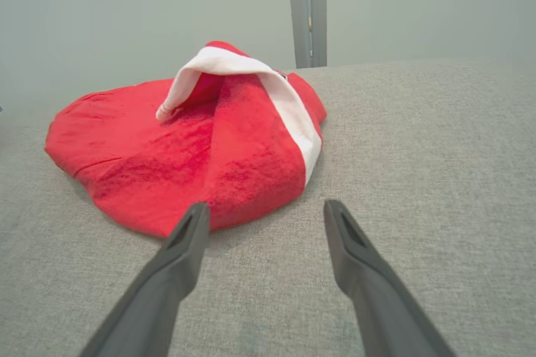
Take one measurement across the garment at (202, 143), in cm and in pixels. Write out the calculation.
Real size: about 19.8 cm
Endpoints: (87, 193), (317, 94)
Size in pixels = sqrt((317 - 87)^2 + (193 - 94)^2) = 250 px
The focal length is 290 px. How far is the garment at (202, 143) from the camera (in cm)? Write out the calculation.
Distance from the camera = focal length * real size / size in pixels = 290 * 19.8 / 250 = 23.0 cm
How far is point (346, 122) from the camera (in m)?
0.256
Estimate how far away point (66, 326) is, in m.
0.168
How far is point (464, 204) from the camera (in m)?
0.176
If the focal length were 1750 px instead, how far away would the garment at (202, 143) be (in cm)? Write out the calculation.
Distance from the camera = focal length * real size / size in pixels = 1750 * 19.8 / 250 = 138.6 cm
